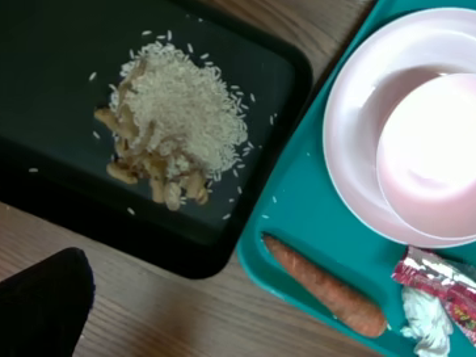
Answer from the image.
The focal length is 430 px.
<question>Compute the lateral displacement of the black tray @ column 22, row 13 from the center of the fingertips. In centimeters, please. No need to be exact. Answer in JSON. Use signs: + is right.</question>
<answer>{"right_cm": -20}</answer>
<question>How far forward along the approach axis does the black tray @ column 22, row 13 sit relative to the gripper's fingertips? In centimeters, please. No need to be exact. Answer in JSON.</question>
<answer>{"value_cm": 25}</answer>
